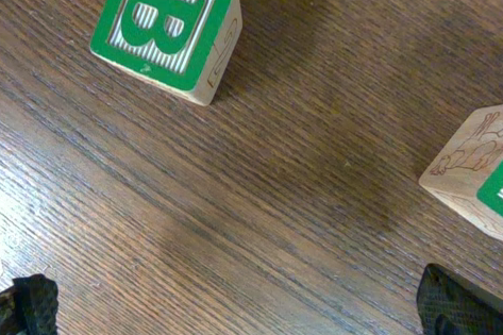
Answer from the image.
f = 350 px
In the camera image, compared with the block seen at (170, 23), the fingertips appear lower.
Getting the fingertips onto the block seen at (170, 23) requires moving 13 millimeters left, 67 millimeters up and 23 millimeters forward.
